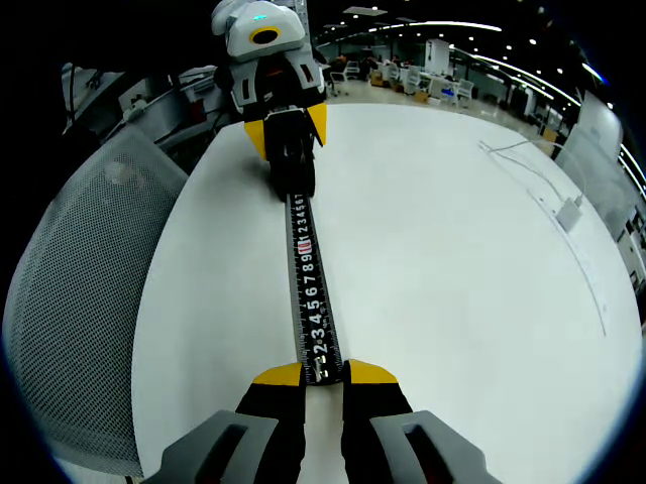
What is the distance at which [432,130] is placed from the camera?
306mm

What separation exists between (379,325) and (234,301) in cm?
10.7

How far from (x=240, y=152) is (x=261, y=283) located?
10.50 inches

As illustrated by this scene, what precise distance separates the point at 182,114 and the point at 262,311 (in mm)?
1504

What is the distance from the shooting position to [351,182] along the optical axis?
22.1 cm

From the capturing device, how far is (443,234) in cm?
17.3

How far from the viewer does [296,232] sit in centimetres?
17.8

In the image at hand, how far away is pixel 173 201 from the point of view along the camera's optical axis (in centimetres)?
29.2

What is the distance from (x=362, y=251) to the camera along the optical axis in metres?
0.17

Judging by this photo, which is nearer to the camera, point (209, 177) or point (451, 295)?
point (451, 295)

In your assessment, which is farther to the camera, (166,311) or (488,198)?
(488,198)

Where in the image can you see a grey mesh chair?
[82, 304]

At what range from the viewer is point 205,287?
0.525 feet

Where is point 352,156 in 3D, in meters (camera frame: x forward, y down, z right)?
(0.252, -0.128, 0.034)

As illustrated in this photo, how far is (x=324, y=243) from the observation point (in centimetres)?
17.7

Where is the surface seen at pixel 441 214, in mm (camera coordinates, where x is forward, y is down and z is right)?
(186, -42, 113)

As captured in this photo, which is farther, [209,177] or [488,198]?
[209,177]

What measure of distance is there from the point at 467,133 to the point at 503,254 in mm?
319
